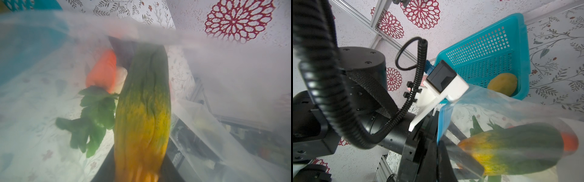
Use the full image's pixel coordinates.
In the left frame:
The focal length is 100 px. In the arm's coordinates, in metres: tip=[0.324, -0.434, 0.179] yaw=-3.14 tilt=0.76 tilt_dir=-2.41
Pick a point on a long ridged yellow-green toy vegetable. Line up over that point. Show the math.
Long ridged yellow-green toy vegetable: at (141, 110)
Going straight down, the gripper lands at: (92, 114)
Gap right in the picture ~ -0.010 m (measured parallel to the ground, though from here the point appears right of the landing spot)
Gap up in the picture ~ 0.037 m
Picture right, in the arm's axes = (cos(yaw), sin(yaw)) = (cos(-3.14), sin(-3.14)) = (-1.000, -0.002)
Picture up, in the arm's axes = (-sin(yaw), cos(yaw)) = (0.002, -1.000)
Move = gap right * picture right + gap up * picture up = -0.010 * (-1.000, -0.002) + 0.037 * (0.002, -1.000) = (0.010, -0.037) m
Goal = tip + move = (0.324, -0.434) + (0.010, -0.037) = (0.334, -0.471) m
Length of the move = sqrt(0.010**2 + (-0.037)**2) = 0.038 m
Lined up before the move (within 0.02 m)? 0.038 >= 0.02, so no
